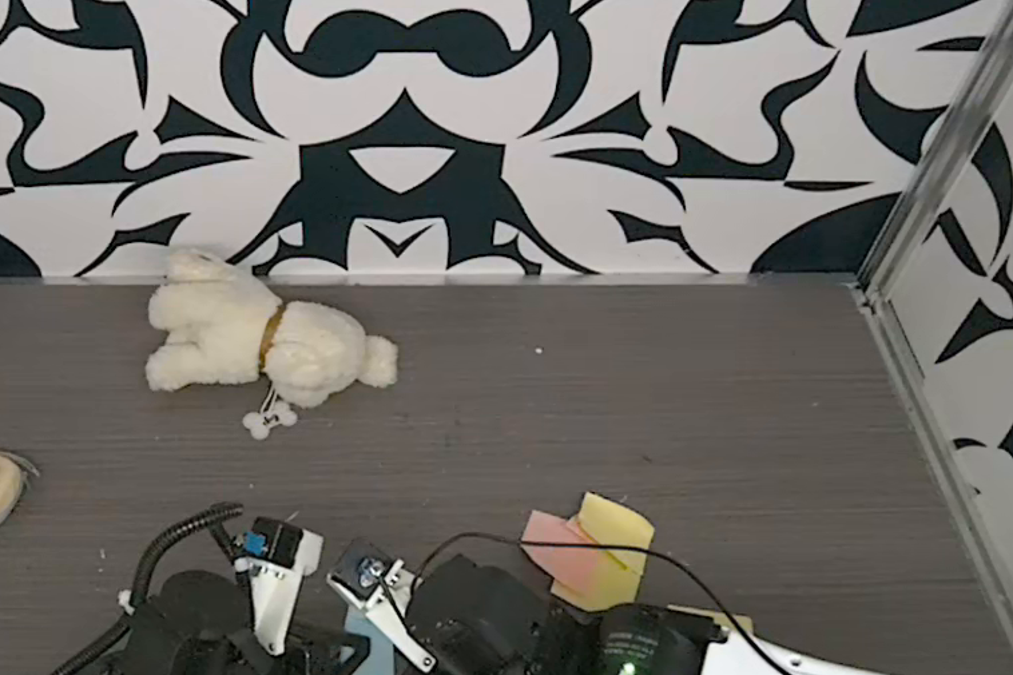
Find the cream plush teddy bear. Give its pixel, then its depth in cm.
(210, 316), 105.4 cm
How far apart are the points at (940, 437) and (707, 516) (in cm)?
33.8
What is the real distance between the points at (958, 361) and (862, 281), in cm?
17.1
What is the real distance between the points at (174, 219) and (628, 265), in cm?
55.9
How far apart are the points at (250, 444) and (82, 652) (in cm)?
45.1
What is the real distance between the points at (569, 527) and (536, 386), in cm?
21.1
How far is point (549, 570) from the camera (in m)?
0.968
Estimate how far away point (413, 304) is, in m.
1.227
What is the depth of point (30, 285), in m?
1.239
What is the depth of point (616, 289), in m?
1.234
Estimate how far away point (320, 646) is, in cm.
70.8
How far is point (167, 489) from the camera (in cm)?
107.6
